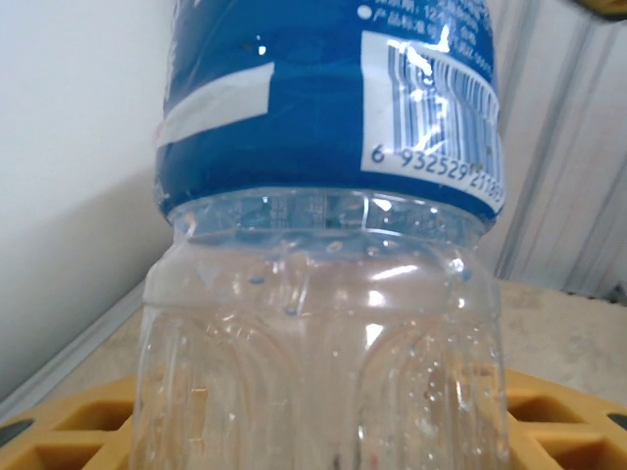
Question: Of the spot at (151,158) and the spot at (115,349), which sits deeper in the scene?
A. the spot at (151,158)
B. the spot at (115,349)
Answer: A.

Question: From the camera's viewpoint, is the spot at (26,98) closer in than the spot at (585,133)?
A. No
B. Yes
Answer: B.

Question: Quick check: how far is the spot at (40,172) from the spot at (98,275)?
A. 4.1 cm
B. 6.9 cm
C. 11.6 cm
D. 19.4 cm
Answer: D.

